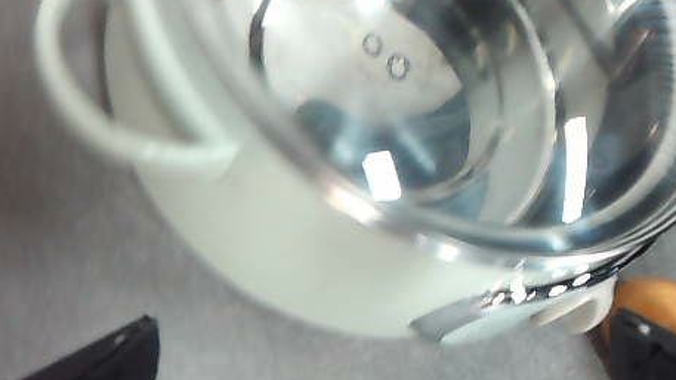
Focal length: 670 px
<question>How far off is the lid at [465, 34] from the fingertips in each gripper direction? Tell me briefly.</question>
<answer>Head 4.5 centimeters right, 2.6 centimeters up and 26.9 centimeters forward.</answer>
